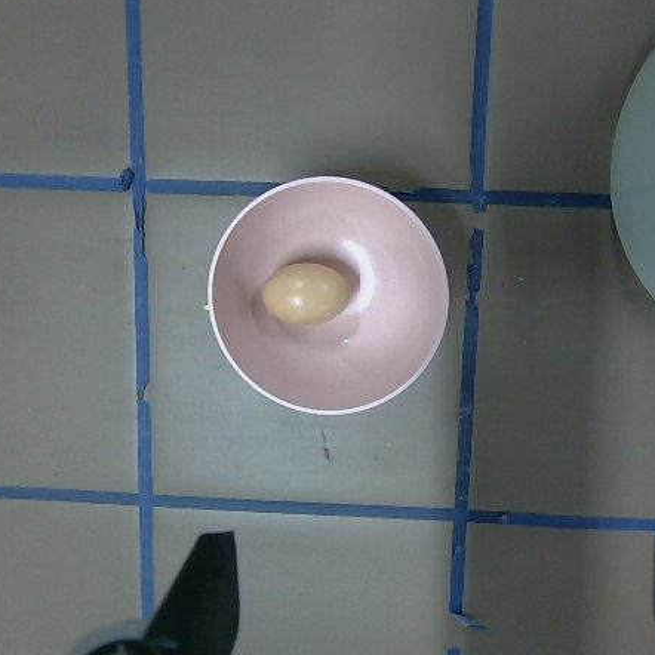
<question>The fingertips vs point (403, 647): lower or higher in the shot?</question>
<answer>Higher</answer>
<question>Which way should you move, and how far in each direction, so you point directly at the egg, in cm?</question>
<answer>left 6.7; up 3.2</answer>
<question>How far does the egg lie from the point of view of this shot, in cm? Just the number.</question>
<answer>45.4</answer>
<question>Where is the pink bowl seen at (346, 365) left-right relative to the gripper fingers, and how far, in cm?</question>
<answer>left 4.2</answer>
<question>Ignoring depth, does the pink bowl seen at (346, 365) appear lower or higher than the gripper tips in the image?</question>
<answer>Higher</answer>
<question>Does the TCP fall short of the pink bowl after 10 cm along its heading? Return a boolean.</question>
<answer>True</answer>
